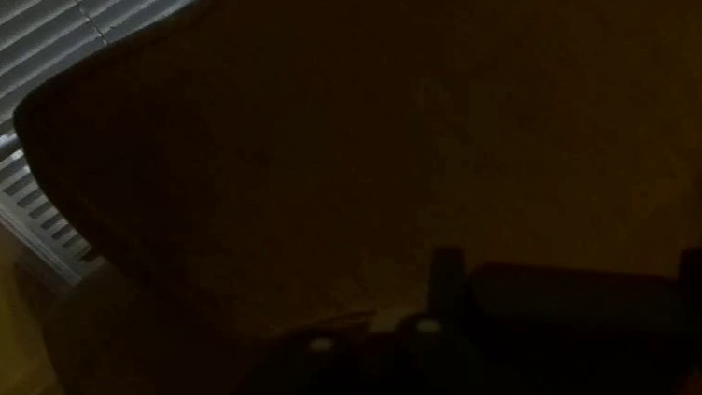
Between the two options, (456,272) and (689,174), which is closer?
(456,272)

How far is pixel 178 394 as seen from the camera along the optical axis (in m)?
0.508

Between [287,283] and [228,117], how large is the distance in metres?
0.114

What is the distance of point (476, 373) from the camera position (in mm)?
101

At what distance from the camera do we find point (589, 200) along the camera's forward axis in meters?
0.502

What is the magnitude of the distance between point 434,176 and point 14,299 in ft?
1.825

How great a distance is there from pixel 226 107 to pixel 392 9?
12.8 centimetres

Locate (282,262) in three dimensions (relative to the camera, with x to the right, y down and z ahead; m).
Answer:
(-0.044, 0.043, 0.457)

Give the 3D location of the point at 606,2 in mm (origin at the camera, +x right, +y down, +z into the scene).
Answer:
(195, -150, 507)

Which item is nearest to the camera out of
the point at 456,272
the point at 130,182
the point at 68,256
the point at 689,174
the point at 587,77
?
the point at 456,272

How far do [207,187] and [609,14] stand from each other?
0.322 metres

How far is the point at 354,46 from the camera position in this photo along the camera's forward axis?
1.505 feet

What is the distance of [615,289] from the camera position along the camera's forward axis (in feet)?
0.461

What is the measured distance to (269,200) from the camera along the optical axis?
45.1 centimetres

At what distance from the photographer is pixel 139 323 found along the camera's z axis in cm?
57.0

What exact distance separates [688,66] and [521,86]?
0.570ft

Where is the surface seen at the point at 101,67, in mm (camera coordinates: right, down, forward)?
(-150, -79, 445)

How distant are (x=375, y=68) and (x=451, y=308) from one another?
1.130 feet

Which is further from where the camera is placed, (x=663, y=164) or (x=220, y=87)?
(x=663, y=164)

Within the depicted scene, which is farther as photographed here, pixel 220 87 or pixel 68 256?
pixel 68 256

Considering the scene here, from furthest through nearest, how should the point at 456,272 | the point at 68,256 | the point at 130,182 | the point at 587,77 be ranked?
the point at 68,256
the point at 587,77
the point at 130,182
the point at 456,272

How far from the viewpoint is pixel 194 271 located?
455 millimetres

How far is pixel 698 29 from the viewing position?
54.8 cm
